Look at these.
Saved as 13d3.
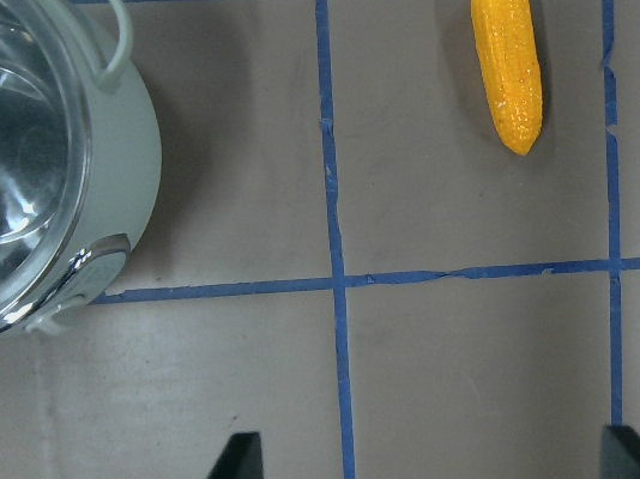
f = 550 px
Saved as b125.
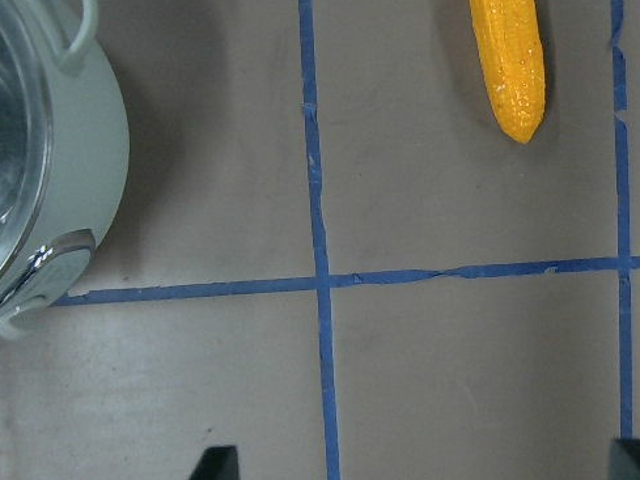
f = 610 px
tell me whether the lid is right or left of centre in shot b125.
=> Left
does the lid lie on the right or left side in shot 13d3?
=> Left
